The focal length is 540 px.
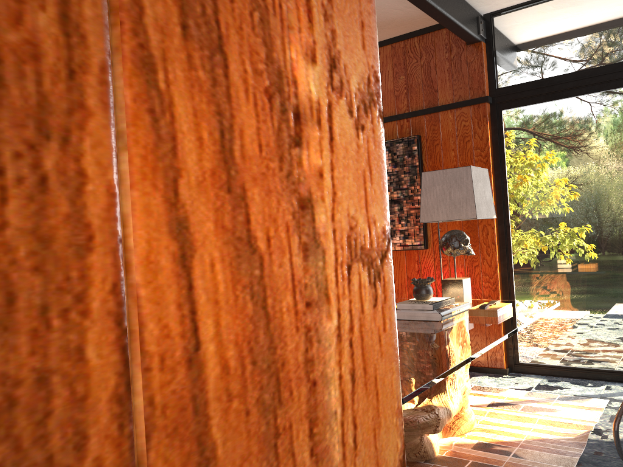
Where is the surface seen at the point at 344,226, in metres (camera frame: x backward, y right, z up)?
(-0.23, 0.01, 0.00)

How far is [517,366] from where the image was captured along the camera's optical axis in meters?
3.82

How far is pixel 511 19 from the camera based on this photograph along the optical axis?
3786 mm

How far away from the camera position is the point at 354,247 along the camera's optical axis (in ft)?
0.78

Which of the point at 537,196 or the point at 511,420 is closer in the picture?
the point at 511,420

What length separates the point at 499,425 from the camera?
111 inches

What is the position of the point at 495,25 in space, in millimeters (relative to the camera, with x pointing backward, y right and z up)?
(-3854, 1315, 1489)

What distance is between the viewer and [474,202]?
2746mm

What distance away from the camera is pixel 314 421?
206mm

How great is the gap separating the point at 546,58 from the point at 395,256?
1.77 metres

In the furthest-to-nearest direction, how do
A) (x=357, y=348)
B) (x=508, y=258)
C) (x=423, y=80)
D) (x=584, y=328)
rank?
1. (x=423, y=80)
2. (x=508, y=258)
3. (x=584, y=328)
4. (x=357, y=348)

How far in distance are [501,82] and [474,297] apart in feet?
5.10

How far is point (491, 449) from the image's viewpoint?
8.32 ft

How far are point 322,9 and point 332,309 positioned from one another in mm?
126

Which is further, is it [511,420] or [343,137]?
[511,420]

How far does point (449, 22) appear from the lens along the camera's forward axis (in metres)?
3.44

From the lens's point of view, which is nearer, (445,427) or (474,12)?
(445,427)

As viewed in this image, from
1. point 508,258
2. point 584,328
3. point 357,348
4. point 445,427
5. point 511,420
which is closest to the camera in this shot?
point 357,348

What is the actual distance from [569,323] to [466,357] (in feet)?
7.51

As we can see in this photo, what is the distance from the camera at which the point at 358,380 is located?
23cm

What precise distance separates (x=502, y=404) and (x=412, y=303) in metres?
1.08

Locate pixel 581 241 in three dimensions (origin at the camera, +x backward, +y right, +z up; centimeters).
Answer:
(-357, 178, -5)

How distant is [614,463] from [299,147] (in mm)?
2673
